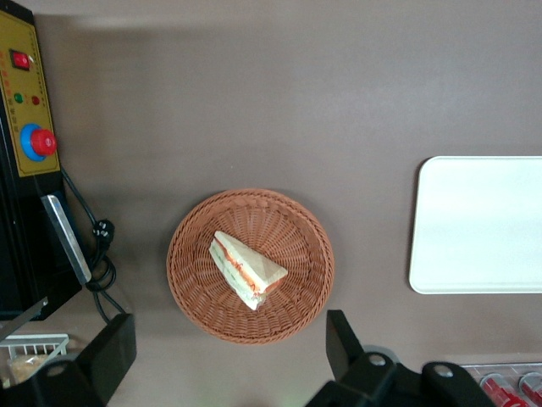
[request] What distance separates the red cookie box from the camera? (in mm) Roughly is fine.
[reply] I can't spot any red cookie box.
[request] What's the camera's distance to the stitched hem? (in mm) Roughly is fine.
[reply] I don't see a stitched hem.
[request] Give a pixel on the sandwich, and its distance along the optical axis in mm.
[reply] (246, 269), 526 millimeters
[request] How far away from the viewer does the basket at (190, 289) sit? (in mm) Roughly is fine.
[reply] 609 millimeters.
